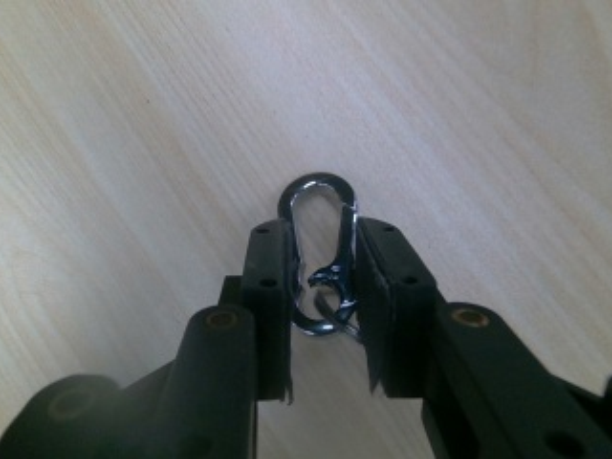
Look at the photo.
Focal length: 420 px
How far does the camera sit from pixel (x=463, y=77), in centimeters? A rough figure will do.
13 centimetres
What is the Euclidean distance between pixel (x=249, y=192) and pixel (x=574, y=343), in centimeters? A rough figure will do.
11 centimetres
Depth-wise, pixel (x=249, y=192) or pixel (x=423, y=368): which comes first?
pixel (x=423, y=368)
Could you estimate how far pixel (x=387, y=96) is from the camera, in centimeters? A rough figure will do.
13 centimetres
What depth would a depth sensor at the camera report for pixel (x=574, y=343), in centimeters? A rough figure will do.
13 centimetres
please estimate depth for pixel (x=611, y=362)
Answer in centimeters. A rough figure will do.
13 centimetres
